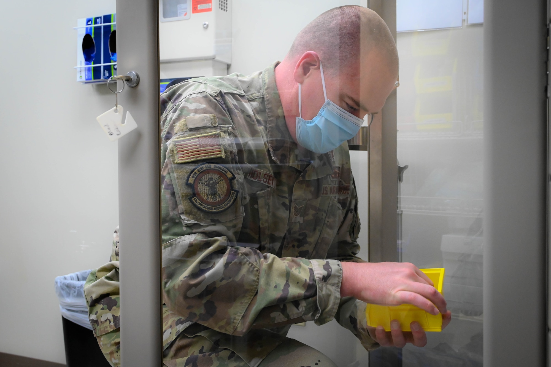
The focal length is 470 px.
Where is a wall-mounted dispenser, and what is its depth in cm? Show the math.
Location: (96, 48)
Opposite edges: (93, 82), (98, 16)
Size in pixels = sqrt((98 - 93)^2 + (82 - 16)^2) = 66 px
Actual size ≈ 24.7 cm
Depth = focal length * actual size / size in pixels = 470 * 24.7 / 66 = 175.9 cm
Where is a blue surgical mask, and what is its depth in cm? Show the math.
Location: (326, 125)
Opposite edges: (296, 139), (352, 114)
Size in pixels = sqrt((352 - 296)^2 + (139 - 114)^2) = 61 px
Actual size ≈ 10.0 cm
Depth = focal length * actual size / size in pixels = 470 * 10.0 / 61 = 77.0 cm
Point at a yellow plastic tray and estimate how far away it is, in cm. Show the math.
Location: (407, 310)
Opposite edges: (369, 326), (441, 292)
Size in pixels = sqrt((441 - 369)^2 + (326 - 292)^2) = 80 px
Actual size ≈ 11.3 cm
Depth = focal length * actual size / size in pixels = 470 * 11.3 / 80 = 66.4 cm
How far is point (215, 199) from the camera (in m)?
0.74
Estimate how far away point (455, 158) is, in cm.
64.9
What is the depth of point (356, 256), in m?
0.73
